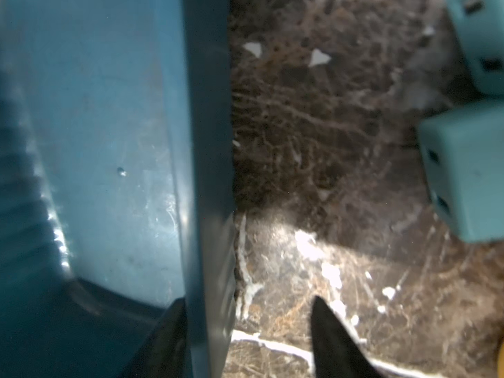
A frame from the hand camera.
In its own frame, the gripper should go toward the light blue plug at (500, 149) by 7.6 cm to the right and 6.3 cm up.
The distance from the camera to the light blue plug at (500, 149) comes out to 7.0 cm.
